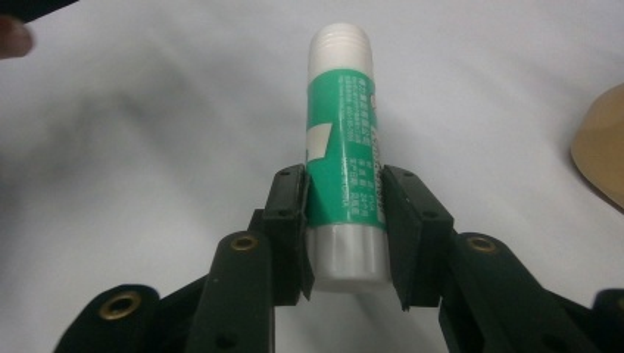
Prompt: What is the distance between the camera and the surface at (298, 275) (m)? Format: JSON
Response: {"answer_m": 0.073}

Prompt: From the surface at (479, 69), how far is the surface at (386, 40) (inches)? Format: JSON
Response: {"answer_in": 2.4}

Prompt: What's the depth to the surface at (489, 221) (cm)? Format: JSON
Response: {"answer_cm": 14.5}

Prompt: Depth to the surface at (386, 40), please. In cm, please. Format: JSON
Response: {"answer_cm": 21.1}

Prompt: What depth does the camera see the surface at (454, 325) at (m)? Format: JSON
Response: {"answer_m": 0.067}

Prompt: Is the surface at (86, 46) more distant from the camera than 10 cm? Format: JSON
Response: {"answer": true}

